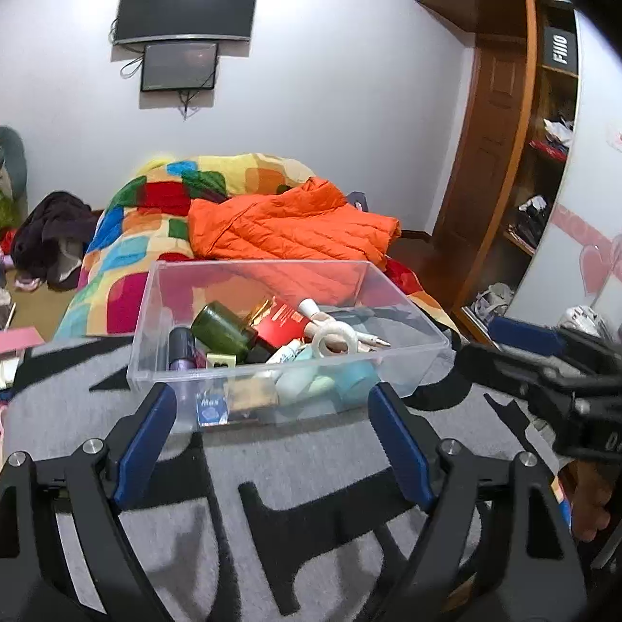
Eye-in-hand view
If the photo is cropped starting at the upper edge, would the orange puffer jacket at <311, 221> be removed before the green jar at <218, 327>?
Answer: yes
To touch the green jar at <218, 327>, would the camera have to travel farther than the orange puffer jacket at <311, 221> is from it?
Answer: no
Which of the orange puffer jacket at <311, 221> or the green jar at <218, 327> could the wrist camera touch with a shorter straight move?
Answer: the green jar
